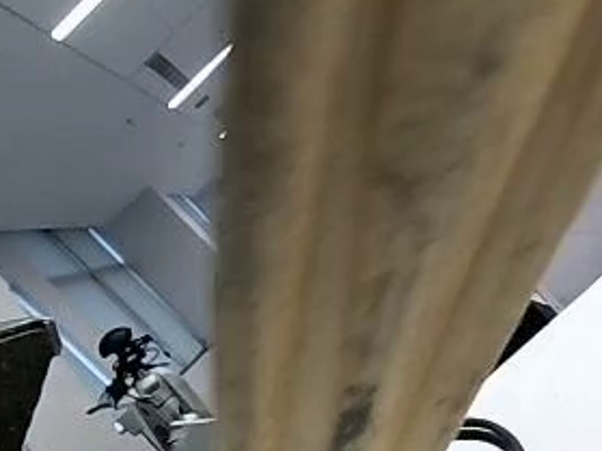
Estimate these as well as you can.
So how far is the spot at column 335, row 298 from the leg at column 447, row 126 in centimeters? No need to be exact. Digits only. Answer: 3
So how far is the spot at column 283, row 303 from the spot at column 292, row 171 in centimeters? No need to be exact. Digits only. Answer: 2
So how far is the spot at column 432, row 277 from the spot at column 385, row 156 in centimeters? No need to be exact. Digits only. Answer: 2
Less than 12 centimetres from the camera: is that where the leg at column 447, row 126 is? Answer: Yes
